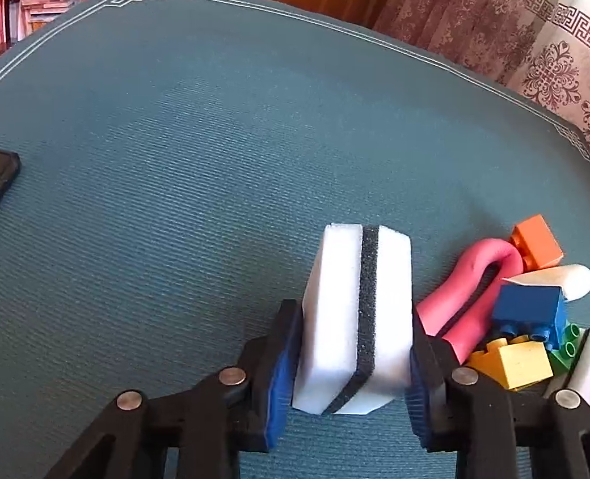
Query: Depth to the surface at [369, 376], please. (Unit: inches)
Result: 3.3 in
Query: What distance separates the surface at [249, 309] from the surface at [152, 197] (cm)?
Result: 7.3 cm
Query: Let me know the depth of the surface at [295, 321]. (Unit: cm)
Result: 10.3 cm
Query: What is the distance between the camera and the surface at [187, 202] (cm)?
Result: 16.5 cm
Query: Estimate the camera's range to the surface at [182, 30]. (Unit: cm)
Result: 27.7 cm
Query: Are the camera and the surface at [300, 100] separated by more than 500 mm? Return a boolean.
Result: false
